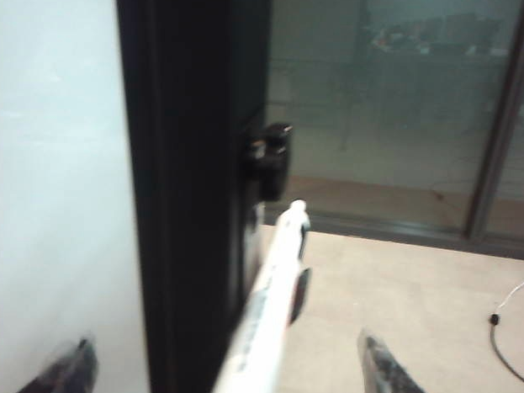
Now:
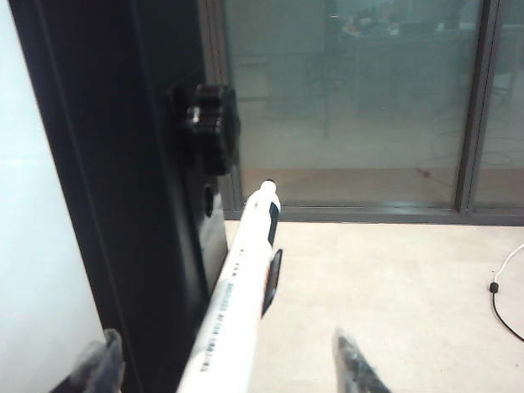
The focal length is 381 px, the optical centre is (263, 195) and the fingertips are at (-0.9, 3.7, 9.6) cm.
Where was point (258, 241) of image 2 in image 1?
[289, 259]
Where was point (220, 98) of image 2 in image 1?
[281, 138]
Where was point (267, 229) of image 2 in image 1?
[297, 248]
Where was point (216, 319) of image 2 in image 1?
[250, 328]
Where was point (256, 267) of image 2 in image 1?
[286, 283]
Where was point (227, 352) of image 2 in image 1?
[258, 357]
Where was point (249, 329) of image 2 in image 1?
[276, 339]
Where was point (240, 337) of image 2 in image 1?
[269, 346]
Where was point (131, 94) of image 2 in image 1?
[214, 132]
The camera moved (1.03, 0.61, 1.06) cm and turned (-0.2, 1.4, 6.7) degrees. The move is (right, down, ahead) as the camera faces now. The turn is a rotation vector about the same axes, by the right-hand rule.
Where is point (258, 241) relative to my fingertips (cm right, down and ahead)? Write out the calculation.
Match in image 1: (289, 259)
Lens distortion: small
Without the rotation = (289, 259) rotated by (0.2, -1.4, -6.7) degrees = (287, 255)
Shift in x = 287 - 258 = 29 px
Pixels from centre = 287 - 263 = 24 px
Depth = (focal length * move right - pixels from centre * move ahead) / shift = (381 * 1.03 - 24 * 1.06) / 29 = (392.43 - 25.44) / 29 = 366.99 / 29 = 12.7 cm
Right of the camera = (x - centre x) * depth / focal length = (258 - 263) * 12.7 / 381 = -0.2 cm
Down from the camera = (y - centre y) * depth / focal length = (241 - 195) * 12.7 / 381 = 1.5 cm
Offset = (right, down, depth) - fingertips = (-0.2, 1.5, 12.7) - (-0.9, 3.7, 9.6) = (0.7, -2.2, 3.1) cm
Would the fingertips close on that exact spot? no
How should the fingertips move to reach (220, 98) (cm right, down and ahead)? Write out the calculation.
Match in image 1: (281, 138)
Lens distortion: small
Without the rotation = (281, 138) rotated by (0.2, -1.4, -6.7) degrees = (265, 136)
Shift in x = 265 - 220 = 45 px
Pixels from centre = 265 - 263 = 2 px
Depth = (focal length * move right - pixels from centre * move ahead) / shift = (381 * 1.03 - 2 * 1.06) / 45 = (392.43 - 2.12) / 45 = 390.31 / 45 = 8.7 cm
Right of the camera = (x - centre x) * depth / focal length = (220 - 263) * 8.7 / 381 = -1.0 cm
Down from the camera = (y - centre y) * depth / focal length = (98 - 195) * 8.7 / 381 = -2.2 cm
Offset = (right, down, depth) - fingertips = (-1.0, -2.2, 8.7) - (-0.9, 3.7, 9.6) = (-0.1, -5.9, -0.9) cm
Would the fingertips close on that exact spot? no
